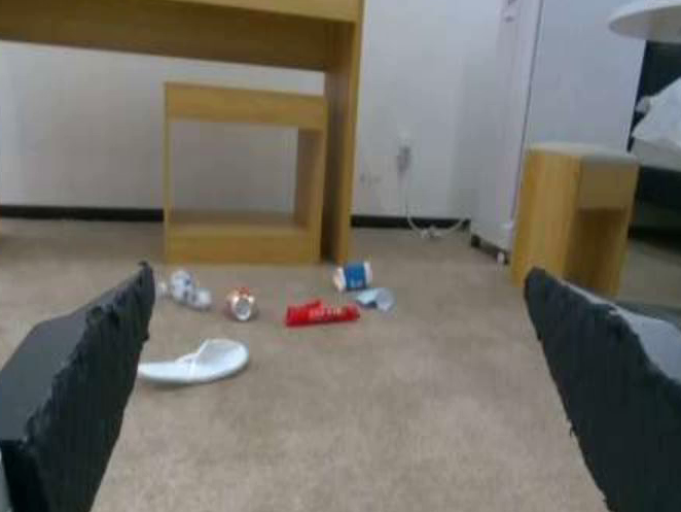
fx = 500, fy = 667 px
1. How far into the scene is pixel [146, 177], counting from the camera? Answer in a sentence.
Relative to the camera, pixel [146, 177] sits at a depth of 219 centimeters.
2. Pixel [528, 258] closer than pixel [154, 192]? Write 1 for yes and 0 for no.
1
3. Need depth of pixel [256, 274] from the camera. Answer in a sentence.
The distance between the camera and pixel [256, 274] comes out to 171 centimeters.
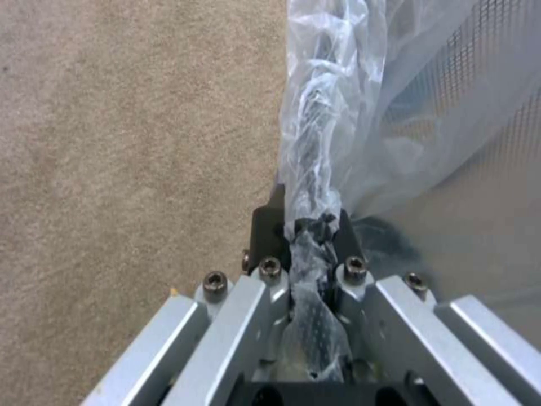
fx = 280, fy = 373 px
4. How far into the scene is pixel [162, 189], counting from the camera? Answer in a sentence.
Relative to the camera, pixel [162, 189] sits at a depth of 35 centimeters.
5. Pixel [7, 57] closer than pixel [77, 353]? Write 1 for yes and 0 for no.
0
6. Need depth of pixel [114, 274] from the camera. Answer in a sentence.
The distance between the camera and pixel [114, 274] comes out to 31 centimeters.
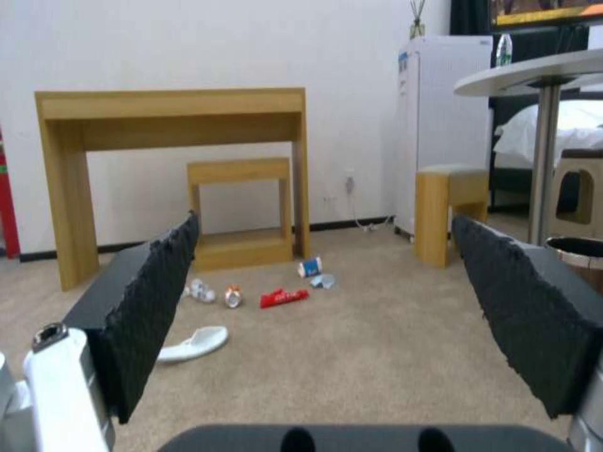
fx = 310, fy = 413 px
7. How far into the scene is pixel [199, 387], counting from the camera? Answer in a sentence.
Relative to the camera, pixel [199, 387] sits at a depth of 89 centimeters.
8. Pixel [323, 398] closer than pixel [392, 284]? Write 1 for yes and 0 for no.
1
9. Need depth of pixel [95, 107] from the camera. Answer in a sentence.
The distance between the camera and pixel [95, 107] comes out to 151 centimeters.
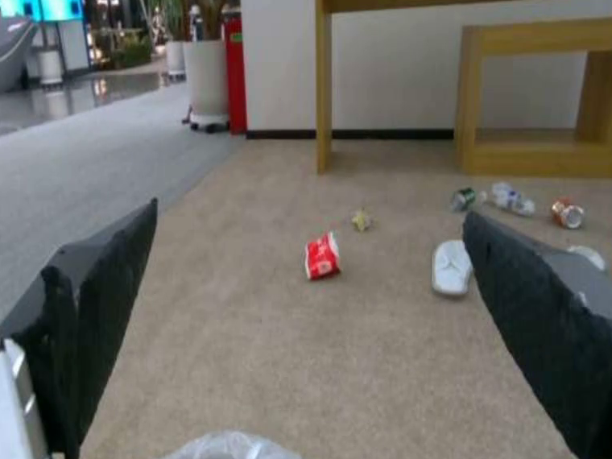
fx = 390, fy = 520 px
10. How far into the scene is pixel [605, 130], counting from the camera? Answer in a sentence.
Relative to the camera, pixel [605, 130] sits at a depth of 171 centimeters.
11. Pixel [179, 237] closer than pixel [372, 341]? Write 1 for yes and 0 for no.
0
12. Need depth of pixel [609, 201] from the camera. Answer in a sentence.
The distance between the camera and pixel [609, 201] comes out to 144 centimeters.
